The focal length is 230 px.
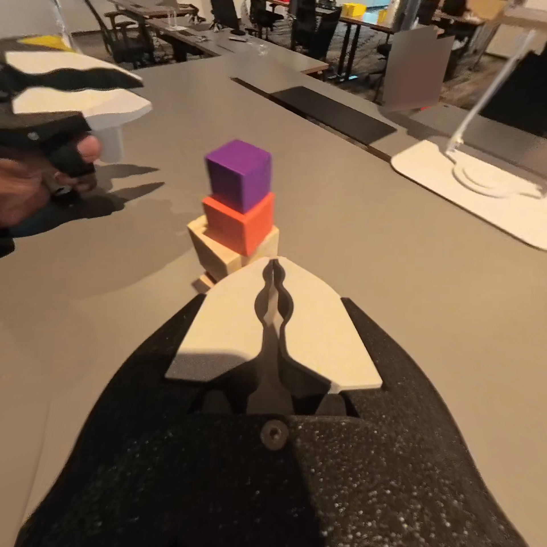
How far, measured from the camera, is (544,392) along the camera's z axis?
0.175 m

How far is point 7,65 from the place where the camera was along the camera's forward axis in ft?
0.577

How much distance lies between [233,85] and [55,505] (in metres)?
0.645

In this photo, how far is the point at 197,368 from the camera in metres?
0.065

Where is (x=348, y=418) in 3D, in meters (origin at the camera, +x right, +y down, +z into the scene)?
(0.017, 0.032, 0.051)

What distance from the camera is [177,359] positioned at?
2.67 inches

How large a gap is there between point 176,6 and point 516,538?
400.8 centimetres

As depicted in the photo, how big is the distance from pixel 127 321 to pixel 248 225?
0.489ft

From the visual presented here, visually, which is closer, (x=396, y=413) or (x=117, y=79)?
(x=396, y=413)

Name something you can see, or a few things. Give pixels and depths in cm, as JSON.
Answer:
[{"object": "grey table", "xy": [355, 266], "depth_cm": 23.5}, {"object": "purple cube", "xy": [239, 175], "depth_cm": 9.2}, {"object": "bottom wooden cube", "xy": [205, 281], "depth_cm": 15.9}, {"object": "pale wooden cube", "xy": [213, 251], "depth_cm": 12.6}, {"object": "orange cube", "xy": [240, 226], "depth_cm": 10.9}]

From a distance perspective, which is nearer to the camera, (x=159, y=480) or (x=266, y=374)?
(x=159, y=480)

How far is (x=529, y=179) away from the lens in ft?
1.107

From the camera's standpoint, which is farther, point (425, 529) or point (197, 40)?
point (197, 40)

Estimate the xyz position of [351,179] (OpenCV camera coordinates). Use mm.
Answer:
(109, -132, 322)

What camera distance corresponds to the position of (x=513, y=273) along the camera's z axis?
0.786 ft

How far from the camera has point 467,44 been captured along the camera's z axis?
12.981ft

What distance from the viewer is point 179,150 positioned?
1.118 feet

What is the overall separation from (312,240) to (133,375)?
215mm
